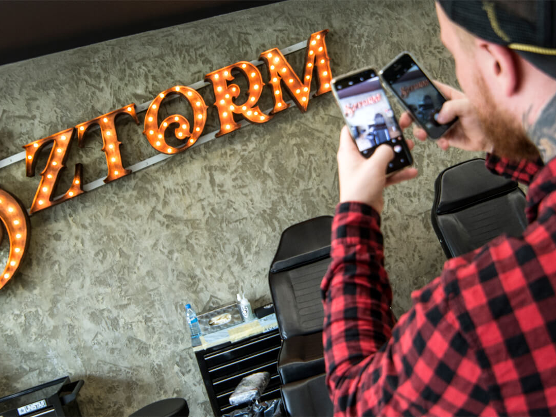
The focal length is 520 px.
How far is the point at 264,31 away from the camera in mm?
3853

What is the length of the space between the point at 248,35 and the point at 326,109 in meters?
0.78

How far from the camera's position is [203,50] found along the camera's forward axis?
3800 millimetres

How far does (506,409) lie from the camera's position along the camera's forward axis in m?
0.55

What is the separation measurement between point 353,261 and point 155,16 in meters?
3.26

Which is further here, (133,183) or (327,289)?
(133,183)

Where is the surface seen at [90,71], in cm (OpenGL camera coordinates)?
(-131, 96, -372)

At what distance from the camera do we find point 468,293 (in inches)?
21.8

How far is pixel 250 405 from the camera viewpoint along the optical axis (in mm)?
2255

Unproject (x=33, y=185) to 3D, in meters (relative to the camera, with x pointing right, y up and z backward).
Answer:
(-1.68, 0.16, -3.69)

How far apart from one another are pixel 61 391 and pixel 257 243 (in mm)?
1623

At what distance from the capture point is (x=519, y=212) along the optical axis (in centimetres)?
298

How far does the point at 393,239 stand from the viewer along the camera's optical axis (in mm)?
3988

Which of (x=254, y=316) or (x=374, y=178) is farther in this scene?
(x=254, y=316)

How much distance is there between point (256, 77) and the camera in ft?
12.1

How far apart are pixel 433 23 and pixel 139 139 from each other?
2.40 metres

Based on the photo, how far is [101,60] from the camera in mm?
3729

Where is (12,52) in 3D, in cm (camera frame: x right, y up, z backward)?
(-172, 101, -347)

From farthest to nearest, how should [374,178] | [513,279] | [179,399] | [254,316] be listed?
[254,316] > [179,399] > [374,178] > [513,279]

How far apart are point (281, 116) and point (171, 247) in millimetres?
1253

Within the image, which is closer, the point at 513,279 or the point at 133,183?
the point at 513,279

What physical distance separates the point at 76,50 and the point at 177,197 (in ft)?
4.03

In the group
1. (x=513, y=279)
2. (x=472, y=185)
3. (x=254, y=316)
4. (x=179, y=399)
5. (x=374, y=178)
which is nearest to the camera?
(x=513, y=279)
